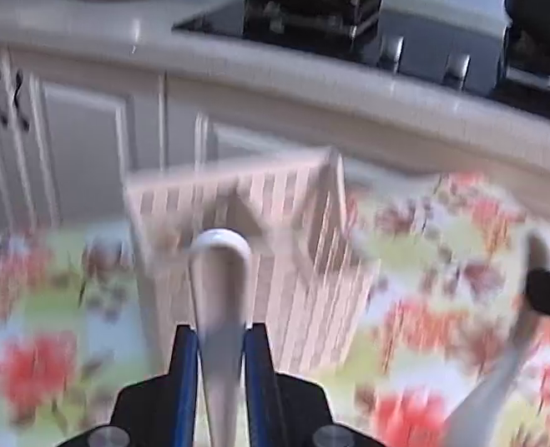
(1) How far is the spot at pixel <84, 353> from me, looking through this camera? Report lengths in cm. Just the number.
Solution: 37.5
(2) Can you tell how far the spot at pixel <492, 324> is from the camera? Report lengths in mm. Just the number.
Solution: 445
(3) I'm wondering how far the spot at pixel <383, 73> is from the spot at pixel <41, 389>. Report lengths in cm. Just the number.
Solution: 57.5
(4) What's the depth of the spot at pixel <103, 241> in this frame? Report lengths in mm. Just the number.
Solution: 485
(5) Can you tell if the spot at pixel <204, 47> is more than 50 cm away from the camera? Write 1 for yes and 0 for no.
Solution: 1
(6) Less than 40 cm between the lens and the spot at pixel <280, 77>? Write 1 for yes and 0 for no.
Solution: 0
